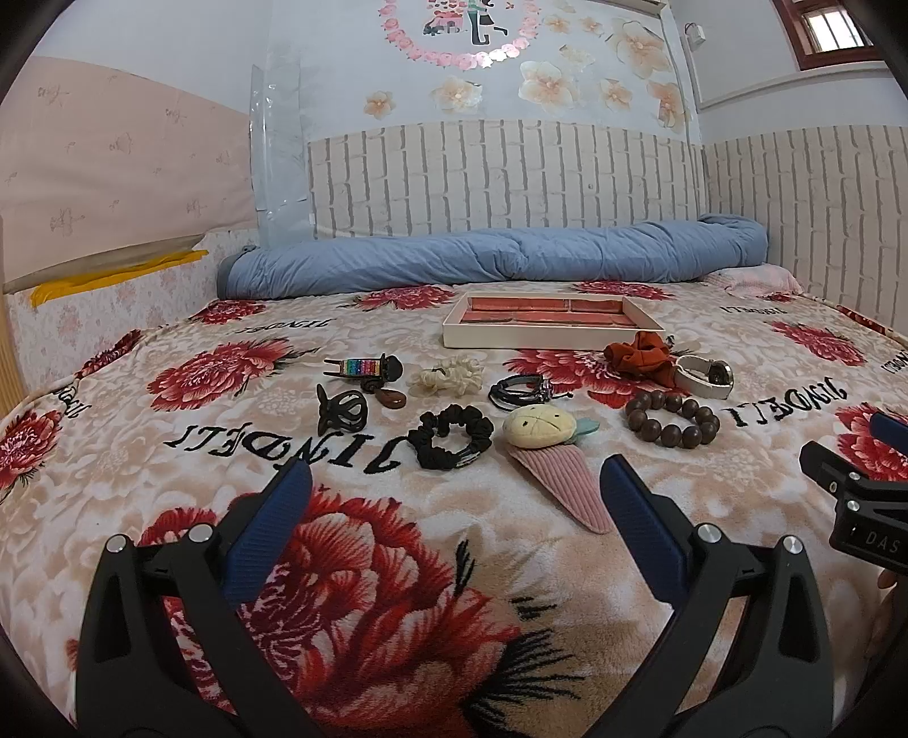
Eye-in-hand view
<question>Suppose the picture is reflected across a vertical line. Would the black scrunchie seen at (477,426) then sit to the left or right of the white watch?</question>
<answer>right</answer>
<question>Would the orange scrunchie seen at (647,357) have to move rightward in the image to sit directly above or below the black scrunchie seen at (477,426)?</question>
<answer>no</answer>
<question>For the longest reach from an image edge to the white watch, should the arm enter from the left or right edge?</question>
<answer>left</answer>
